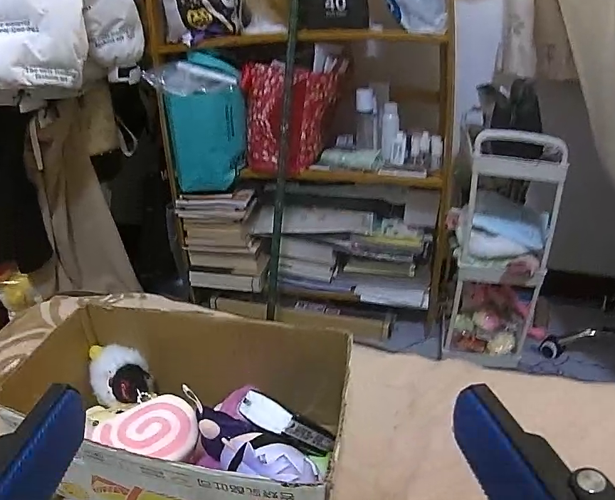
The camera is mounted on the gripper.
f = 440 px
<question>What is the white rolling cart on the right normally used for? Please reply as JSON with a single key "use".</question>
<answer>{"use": "storing and moving small household items"}</answer>
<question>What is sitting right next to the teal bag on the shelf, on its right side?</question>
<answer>A red patterned bag</answer>
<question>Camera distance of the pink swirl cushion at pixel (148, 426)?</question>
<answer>~11 inches</answer>
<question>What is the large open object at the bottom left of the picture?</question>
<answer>A cardboard box</answer>
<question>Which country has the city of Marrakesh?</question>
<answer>Morocco</answer>
